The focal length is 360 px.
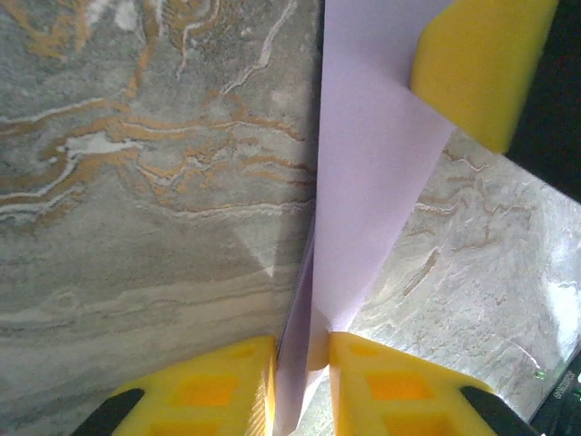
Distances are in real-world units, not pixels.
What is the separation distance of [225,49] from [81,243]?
0.045m

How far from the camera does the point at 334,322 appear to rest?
0.107 m

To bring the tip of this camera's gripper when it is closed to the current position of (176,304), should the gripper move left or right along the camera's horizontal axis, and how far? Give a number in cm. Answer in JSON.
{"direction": "left", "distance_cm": 2.6}

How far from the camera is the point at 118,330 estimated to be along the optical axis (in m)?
0.068

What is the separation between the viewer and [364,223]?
0.350 feet

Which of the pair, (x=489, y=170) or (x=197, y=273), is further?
(x=489, y=170)

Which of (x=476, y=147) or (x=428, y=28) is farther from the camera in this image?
(x=476, y=147)

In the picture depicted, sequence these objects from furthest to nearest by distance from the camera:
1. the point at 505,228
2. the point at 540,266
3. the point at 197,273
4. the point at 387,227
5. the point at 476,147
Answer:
the point at 540,266, the point at 505,228, the point at 476,147, the point at 387,227, the point at 197,273

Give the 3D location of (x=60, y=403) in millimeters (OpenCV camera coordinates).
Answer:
(-43, 34, 64)

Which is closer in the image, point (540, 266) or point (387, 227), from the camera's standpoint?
point (387, 227)

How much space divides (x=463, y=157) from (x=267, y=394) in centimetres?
11.3

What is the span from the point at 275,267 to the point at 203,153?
3.3 centimetres

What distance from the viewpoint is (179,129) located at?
0.068 metres

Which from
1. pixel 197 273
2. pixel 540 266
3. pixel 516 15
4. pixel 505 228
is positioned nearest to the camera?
pixel 516 15

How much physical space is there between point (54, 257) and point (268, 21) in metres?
0.061

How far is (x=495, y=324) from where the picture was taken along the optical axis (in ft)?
0.640

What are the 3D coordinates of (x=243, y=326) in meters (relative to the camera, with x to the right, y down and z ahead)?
(-0.012, 0.026, 0.086)

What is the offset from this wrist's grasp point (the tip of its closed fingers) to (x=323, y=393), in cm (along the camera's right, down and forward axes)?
(0.8, 2.0, 1.9)

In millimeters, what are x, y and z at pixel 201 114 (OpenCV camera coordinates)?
(-18, -20, 70)

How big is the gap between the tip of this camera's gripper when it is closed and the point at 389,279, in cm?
4.5

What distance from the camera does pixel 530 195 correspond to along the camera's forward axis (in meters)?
0.191

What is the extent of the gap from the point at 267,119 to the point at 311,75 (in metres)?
0.016

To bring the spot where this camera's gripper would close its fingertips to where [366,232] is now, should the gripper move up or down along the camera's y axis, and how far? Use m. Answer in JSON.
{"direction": "up", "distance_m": 0.031}

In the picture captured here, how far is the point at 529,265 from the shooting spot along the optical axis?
8.37 inches

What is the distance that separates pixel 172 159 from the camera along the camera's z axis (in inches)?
2.68

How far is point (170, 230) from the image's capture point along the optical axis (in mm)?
70

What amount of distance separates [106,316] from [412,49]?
97mm
